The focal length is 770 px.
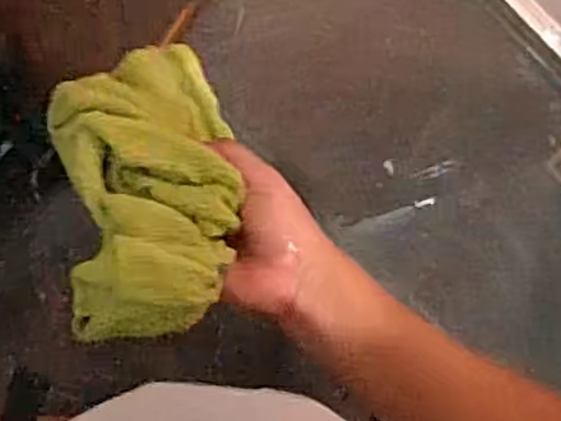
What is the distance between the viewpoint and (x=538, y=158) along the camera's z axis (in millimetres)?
1353

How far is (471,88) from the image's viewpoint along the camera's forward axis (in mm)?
1374

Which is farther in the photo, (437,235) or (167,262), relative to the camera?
(437,235)

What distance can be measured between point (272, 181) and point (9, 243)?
0.684 m

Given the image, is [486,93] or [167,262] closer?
[167,262]

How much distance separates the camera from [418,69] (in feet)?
4.645

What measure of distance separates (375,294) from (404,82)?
106.8 cm

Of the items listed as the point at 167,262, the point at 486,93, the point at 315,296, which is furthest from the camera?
the point at 486,93

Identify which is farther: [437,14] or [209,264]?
[437,14]

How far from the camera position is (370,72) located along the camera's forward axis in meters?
1.450

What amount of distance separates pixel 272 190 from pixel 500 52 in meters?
1.002

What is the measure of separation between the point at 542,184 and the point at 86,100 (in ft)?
3.558

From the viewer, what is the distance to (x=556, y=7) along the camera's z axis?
1.450 metres

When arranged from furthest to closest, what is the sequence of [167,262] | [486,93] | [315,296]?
[486,93] → [315,296] → [167,262]

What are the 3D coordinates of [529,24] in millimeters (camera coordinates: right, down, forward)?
(416, -311, 1310)

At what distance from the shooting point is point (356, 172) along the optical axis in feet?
4.931

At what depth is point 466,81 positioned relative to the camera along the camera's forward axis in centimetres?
137.8

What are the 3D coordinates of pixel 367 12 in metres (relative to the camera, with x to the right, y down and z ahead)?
(0.160, -0.364, 1.416)

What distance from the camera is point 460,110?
4.583ft

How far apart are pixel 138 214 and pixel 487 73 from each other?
3.511 feet

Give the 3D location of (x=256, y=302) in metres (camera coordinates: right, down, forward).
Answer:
(-0.013, 0.052, 0.431)

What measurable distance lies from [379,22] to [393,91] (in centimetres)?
12.9

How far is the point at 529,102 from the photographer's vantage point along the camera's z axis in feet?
4.391
